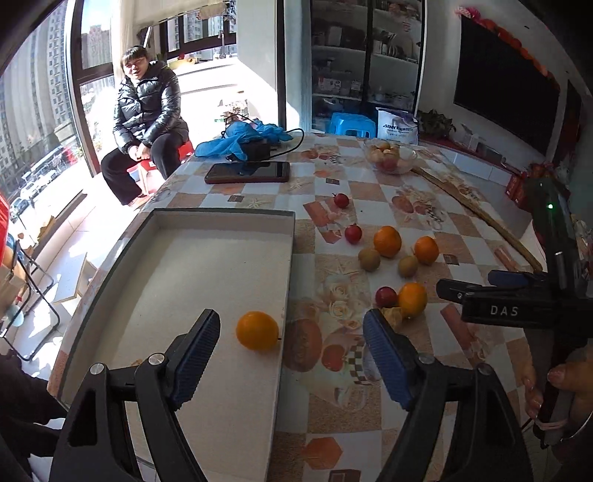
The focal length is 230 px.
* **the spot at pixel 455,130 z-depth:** 157 cm
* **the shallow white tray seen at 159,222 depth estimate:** 29 cm
